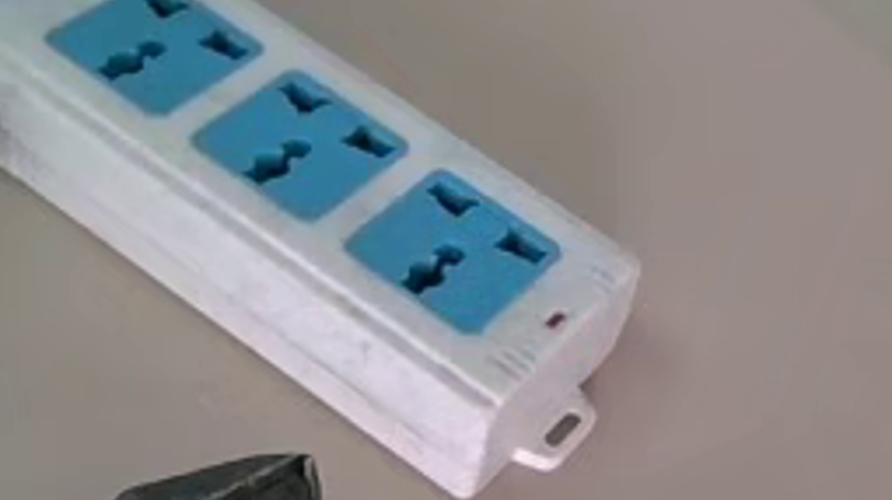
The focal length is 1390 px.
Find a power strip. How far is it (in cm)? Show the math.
Pixel: (316, 215)
Endpoints: (165, 284), (325, 50)
Span in the image = √((325 − 165)² + (284 − 50)²) = 283 px
True span ≈ 6.1 cm
Distance from the camera = focal length × true span ÷ span in the image = 1390 × 6.1 ÷ 283 = 30.0 cm
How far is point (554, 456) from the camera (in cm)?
30.4
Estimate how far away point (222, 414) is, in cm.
29.1
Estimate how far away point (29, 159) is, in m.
0.299
